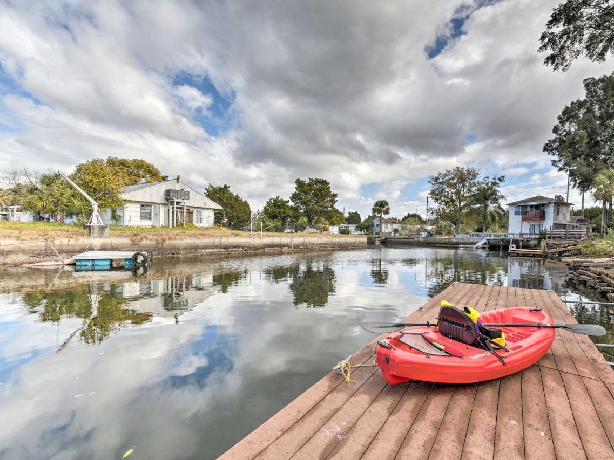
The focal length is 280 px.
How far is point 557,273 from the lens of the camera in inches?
697

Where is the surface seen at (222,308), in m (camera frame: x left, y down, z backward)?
(2.79, 2.59, -9.36)

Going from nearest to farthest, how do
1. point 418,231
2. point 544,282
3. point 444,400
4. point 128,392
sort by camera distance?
point 444,400, point 128,392, point 544,282, point 418,231

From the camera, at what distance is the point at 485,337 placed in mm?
3435

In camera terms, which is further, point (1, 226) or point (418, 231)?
point (418, 231)

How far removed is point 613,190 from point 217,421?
93.7 feet

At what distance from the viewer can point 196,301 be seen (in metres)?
10.2

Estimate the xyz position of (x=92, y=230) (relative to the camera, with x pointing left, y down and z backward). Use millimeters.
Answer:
(15903, 38, -21313)

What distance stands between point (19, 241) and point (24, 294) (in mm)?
10725

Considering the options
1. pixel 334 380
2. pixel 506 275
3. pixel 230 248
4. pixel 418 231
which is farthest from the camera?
pixel 418 231

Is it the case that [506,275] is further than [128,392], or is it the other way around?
[506,275]

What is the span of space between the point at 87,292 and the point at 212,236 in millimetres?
17745

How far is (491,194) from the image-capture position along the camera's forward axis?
164 ft

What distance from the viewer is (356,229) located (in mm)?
77701

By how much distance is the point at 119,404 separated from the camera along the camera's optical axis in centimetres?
423

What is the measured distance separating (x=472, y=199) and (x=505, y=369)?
56.9 metres

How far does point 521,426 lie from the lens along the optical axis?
2652mm

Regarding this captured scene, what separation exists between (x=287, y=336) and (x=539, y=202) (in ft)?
165

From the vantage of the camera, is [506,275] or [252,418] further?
[506,275]

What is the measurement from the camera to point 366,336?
6.78 m

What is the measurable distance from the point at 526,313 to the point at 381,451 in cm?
396

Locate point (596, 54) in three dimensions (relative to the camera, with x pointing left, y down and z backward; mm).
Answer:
(-12797, -7734, -11997)

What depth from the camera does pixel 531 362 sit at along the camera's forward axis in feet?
12.4
